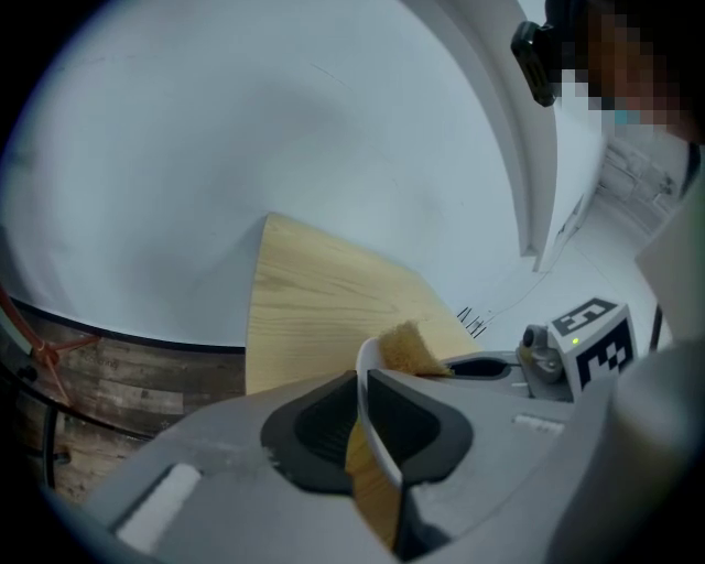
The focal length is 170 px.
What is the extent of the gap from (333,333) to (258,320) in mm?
82

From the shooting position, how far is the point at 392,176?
0.37 metres

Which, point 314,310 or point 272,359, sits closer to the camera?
point 272,359

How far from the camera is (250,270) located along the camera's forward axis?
1.274 feet

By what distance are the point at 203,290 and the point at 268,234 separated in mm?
310

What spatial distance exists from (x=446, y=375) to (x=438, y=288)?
0.74m

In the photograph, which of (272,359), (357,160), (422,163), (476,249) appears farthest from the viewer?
(476,249)

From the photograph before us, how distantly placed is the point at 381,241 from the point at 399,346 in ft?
1.27

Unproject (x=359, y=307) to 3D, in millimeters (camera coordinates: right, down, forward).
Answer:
(7, 34, 250)

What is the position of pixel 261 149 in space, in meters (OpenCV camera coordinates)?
(-0.176, -0.256, 0.236)

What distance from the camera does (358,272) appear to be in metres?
0.34

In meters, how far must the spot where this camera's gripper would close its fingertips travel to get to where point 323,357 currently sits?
0.06

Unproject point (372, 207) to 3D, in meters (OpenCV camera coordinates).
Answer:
(0.046, -0.203, 0.409)

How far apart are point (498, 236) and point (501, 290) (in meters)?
0.96

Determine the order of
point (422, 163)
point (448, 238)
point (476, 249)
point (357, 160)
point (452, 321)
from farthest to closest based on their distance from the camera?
point (476, 249) > point (448, 238) > point (452, 321) > point (422, 163) > point (357, 160)

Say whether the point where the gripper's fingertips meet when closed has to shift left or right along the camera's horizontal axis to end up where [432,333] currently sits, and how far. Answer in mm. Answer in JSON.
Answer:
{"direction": "right", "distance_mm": 150}

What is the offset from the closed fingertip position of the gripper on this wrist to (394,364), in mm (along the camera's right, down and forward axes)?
(32, 26, 46)

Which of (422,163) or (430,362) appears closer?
(430,362)

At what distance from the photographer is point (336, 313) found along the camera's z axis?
0.21 meters

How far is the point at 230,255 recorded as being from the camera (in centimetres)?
34.4

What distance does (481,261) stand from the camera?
31.53 inches

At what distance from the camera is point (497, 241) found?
74.3 cm

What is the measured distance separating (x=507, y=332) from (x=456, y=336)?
194.2 centimetres

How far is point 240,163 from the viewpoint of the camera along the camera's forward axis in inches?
9.32

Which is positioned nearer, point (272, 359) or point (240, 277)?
point (272, 359)

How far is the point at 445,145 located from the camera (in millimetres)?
337

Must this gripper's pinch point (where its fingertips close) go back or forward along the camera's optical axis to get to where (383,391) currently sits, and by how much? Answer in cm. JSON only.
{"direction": "back", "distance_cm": 2.2}
